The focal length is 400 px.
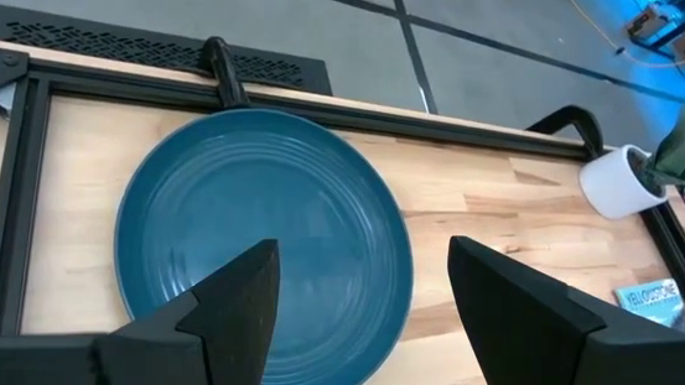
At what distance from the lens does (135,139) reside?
13.01 inches

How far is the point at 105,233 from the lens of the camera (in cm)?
29.1

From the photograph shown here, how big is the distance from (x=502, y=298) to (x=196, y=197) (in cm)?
29.7

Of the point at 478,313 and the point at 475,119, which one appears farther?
the point at 475,119

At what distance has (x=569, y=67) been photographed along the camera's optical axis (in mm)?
3045

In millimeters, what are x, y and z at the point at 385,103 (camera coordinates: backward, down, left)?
(-1811, -402, -192)

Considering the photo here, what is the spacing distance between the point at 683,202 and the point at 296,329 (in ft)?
2.85

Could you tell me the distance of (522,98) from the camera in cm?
248.6

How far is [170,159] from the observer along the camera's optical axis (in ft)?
1.04

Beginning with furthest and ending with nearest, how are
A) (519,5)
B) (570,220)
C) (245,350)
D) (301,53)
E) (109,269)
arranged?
1. (519,5)
2. (301,53)
3. (570,220)
4. (109,269)
5. (245,350)

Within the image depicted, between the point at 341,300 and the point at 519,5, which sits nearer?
the point at 341,300

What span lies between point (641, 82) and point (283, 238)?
4.44 m

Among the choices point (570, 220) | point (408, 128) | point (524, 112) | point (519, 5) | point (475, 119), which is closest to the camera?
point (408, 128)

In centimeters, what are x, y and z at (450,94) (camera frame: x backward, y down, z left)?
(-210.4, -51.1, -55.8)

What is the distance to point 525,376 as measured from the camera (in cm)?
7.4

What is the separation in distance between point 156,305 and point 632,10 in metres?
5.86

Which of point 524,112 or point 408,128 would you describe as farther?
point 524,112

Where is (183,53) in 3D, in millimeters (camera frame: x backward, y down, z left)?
(-724, -257, 294)

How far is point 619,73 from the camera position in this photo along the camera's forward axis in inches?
138.22

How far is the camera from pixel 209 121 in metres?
0.34

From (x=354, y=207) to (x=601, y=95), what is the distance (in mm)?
3447

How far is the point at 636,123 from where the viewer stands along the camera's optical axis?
3223mm

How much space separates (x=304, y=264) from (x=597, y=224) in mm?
505
